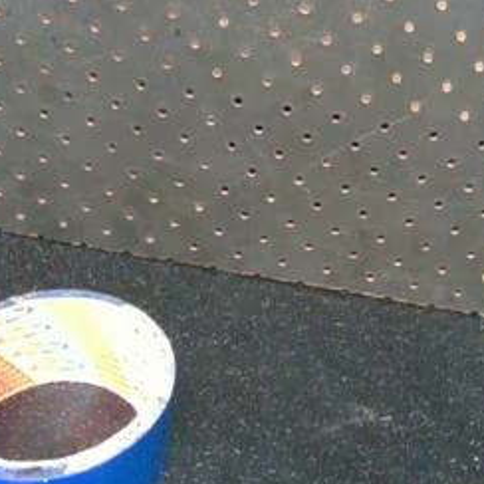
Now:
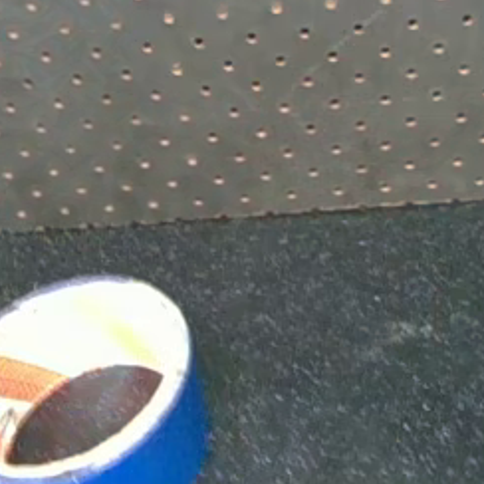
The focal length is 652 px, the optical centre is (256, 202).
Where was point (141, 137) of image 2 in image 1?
[158, 173]
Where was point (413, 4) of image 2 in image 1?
[438, 119]
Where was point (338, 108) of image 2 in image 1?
[347, 193]
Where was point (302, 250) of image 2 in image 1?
[281, 318]
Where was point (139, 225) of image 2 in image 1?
[131, 255]
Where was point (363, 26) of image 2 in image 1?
[389, 126]
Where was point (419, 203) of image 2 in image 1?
[398, 300]
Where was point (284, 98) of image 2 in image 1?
[301, 172]
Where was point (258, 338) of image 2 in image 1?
[227, 390]
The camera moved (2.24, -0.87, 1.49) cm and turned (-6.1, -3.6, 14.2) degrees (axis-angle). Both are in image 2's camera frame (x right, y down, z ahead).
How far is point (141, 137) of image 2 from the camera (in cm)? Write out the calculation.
Same point in image 1: (158, 173)
Lens distortion: small
With the camera's turn undone = (158, 173) rotated by (6.1, 3.6, -14.2) degrees = (186, 124)
Disparity in x = 186 - 141 = 45 px
Pixels from centre = 186 - 256 = -70 px
Depth = (focal length * move right - pixels from centre * move ahead) / disparity = (652 * 2.24 - (-70) * 1.49) / 45 = (1460.48 - (-104.3)) / 45 = 1564.78 / 45 = 34.8 cm
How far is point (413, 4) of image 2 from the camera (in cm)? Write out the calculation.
Same point in image 1: (438, 119)
Lens distortion: small
With the camera's turn undone = (438, 119) rotated by (6.1, 3.6, -14.2) degrees = (451, -4)
Disparity in x = 451 - 413 = 38 px
Pixels from centre = 451 - 256 = 195 px
Depth = (focal length * move right - pixels from centre * move ahead) / disparity = (652 * 2.24 - 195 * 1.49) / 38 = (1460.48 - 290.55) / 38 = 1169.93 / 38 = 30.8 cm
